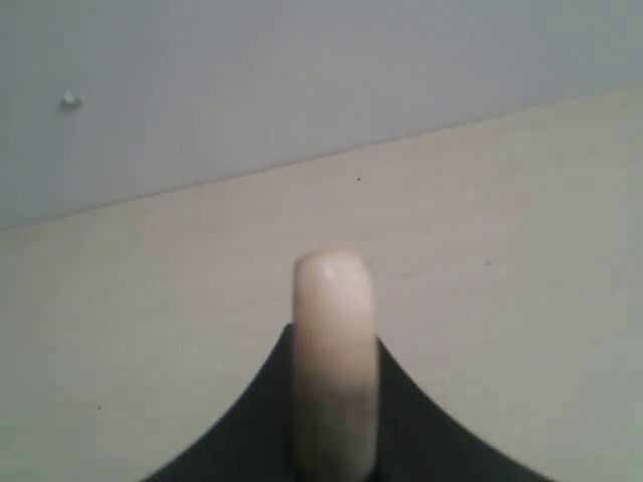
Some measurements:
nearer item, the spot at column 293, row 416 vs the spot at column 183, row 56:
the spot at column 293, row 416
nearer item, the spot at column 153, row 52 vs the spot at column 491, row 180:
the spot at column 491, row 180
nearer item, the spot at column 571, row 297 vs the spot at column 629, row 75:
the spot at column 571, row 297
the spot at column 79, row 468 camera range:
30 centimetres
